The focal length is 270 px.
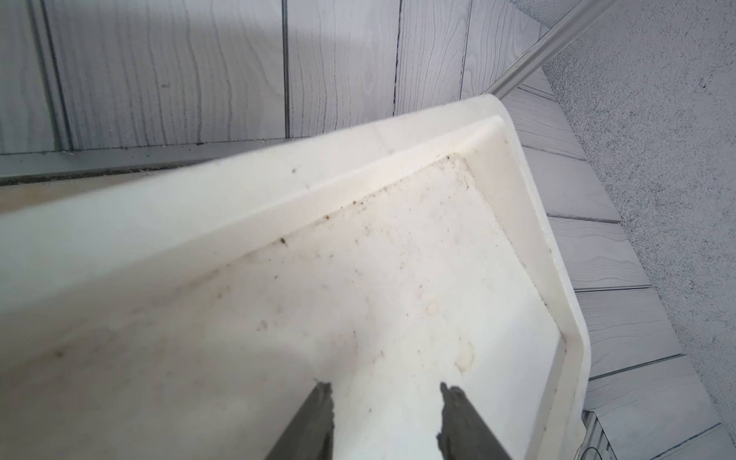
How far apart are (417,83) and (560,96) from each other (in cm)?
30.5

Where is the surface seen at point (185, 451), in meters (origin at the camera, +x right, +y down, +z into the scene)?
(-0.050, 0.056, 0.074)

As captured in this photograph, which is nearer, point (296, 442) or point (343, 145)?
point (296, 442)

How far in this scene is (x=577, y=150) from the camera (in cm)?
52.9

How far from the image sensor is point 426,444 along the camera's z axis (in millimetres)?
108

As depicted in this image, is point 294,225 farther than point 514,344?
No

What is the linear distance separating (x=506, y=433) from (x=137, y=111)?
394 mm

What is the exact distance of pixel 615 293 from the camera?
0.53m

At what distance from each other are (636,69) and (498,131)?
1.612 ft

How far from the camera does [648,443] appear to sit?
54.7 centimetres

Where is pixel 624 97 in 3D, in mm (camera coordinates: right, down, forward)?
(446, -216, 464)

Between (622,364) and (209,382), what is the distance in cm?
79.0

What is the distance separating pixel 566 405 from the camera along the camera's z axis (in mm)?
156

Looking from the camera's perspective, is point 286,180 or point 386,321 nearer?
point 286,180

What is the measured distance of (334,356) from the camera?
0.10 m

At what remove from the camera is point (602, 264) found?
53.8 centimetres

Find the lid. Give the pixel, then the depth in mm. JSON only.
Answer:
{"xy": [401, 277], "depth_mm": 130}

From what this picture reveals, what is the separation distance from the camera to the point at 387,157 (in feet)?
0.38
